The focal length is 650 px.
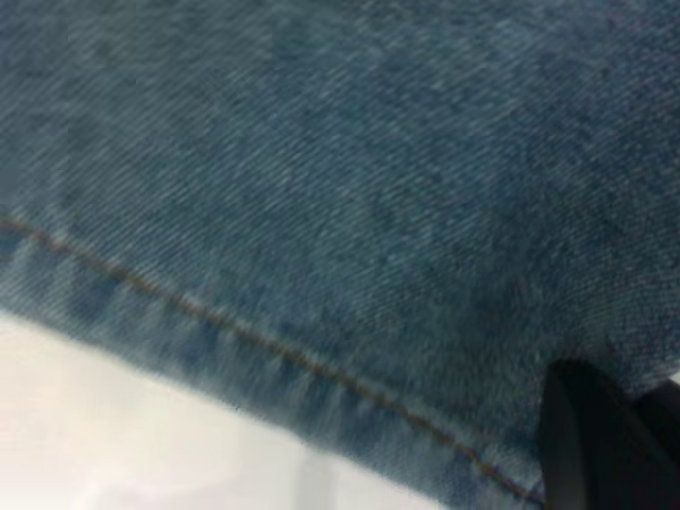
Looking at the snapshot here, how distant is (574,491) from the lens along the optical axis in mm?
87

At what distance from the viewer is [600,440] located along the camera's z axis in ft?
0.321

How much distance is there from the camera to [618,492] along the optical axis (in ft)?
0.280

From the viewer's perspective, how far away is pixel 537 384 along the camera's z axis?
125 millimetres

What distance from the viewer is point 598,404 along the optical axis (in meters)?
0.108

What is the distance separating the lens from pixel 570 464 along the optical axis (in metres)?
0.093

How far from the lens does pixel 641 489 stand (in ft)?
0.283

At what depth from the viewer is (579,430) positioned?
10.0 centimetres
